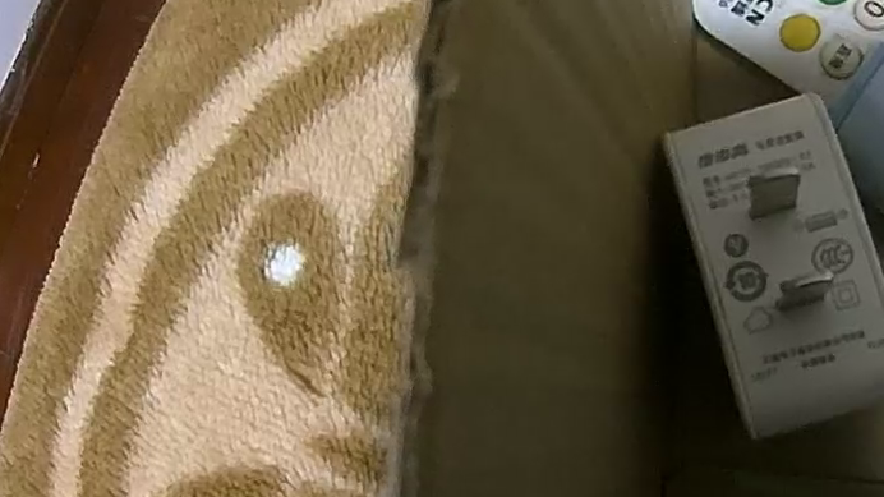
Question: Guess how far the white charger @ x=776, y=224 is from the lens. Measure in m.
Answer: 0.097 m.

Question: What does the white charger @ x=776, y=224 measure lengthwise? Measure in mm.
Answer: 41 mm.

